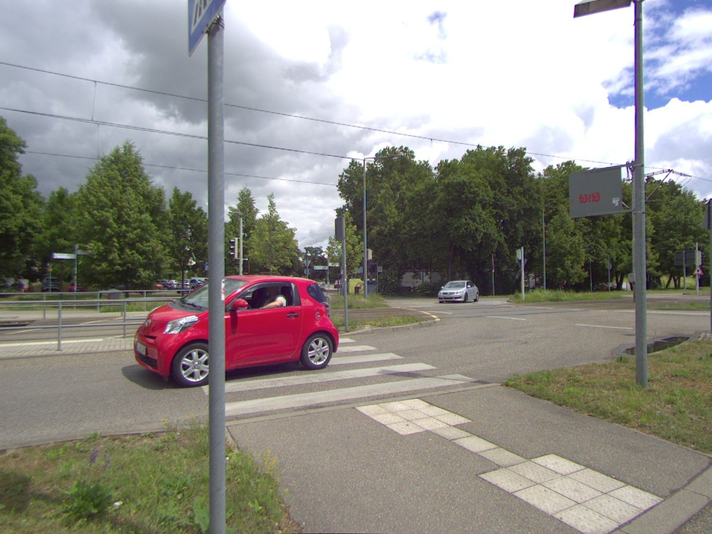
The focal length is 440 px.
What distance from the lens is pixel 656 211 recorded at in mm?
58464

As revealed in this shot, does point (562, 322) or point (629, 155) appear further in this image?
point (562, 322)

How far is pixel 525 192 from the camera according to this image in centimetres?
4977

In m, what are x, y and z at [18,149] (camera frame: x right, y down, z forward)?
(-24.54, -8.24, 30.78)

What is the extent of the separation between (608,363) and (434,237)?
38.2 metres

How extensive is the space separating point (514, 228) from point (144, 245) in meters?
38.4

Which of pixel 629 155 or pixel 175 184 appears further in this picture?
pixel 175 184

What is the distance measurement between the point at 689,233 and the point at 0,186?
2611 inches

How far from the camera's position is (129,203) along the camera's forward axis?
23.8 m

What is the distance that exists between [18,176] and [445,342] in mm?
34494

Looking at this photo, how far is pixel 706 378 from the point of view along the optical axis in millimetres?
6075

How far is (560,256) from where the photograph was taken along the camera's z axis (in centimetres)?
4385

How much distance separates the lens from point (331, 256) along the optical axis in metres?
29.5

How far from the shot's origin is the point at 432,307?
19551mm

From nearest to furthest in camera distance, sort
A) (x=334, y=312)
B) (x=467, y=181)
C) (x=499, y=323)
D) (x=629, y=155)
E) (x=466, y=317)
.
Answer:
(x=629, y=155) < (x=334, y=312) < (x=499, y=323) < (x=466, y=317) < (x=467, y=181)

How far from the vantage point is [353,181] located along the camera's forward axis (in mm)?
70372

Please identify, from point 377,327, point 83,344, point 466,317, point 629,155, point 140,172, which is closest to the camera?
point 629,155

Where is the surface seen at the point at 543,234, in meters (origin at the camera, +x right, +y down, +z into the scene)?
(19.11, -3.18, 45.83)

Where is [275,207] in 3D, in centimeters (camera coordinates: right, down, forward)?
(-448, -314, 2406)

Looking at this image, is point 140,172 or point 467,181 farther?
point 467,181

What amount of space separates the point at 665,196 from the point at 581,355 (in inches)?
2475

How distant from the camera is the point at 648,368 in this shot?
6595 mm

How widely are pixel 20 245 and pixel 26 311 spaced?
18.4 meters
